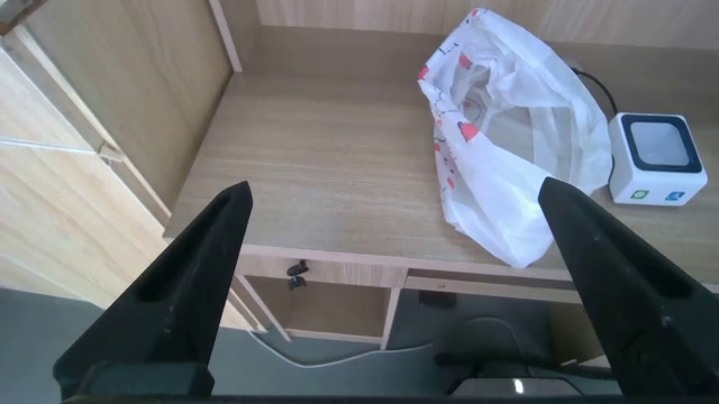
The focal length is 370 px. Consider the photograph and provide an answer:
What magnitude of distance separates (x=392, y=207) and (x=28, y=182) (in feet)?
1.466

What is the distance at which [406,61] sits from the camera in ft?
2.046

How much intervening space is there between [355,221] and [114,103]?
0.942 ft

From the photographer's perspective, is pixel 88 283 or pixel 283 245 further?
pixel 88 283

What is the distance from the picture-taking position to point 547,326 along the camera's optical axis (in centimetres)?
105.0

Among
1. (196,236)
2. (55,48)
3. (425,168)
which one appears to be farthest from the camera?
(425,168)

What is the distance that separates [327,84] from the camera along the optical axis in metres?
0.589

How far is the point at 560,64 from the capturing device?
0.507 metres

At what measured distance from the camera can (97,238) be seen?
0.567m

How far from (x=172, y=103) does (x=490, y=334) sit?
961 mm

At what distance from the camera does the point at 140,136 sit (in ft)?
1.390

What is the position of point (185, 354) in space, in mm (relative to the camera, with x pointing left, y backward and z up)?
(39, -82, -32)

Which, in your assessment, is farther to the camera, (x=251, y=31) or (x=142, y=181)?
(x=251, y=31)

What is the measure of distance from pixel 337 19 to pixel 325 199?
37.1cm

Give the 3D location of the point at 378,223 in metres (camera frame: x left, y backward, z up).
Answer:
(-0.022, -0.450, -0.018)

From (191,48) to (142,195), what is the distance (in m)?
0.210

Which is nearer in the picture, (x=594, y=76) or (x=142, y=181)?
(x=142, y=181)

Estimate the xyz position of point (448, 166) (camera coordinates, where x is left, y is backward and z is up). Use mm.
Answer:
(-113, -469, 54)

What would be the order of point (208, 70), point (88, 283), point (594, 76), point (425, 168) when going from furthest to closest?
point (88, 283) → point (594, 76) → point (208, 70) → point (425, 168)

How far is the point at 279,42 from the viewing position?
0.648 m

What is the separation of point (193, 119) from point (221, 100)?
2.40 inches

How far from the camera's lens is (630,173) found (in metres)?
0.444

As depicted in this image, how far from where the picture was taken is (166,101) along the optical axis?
18.17 inches
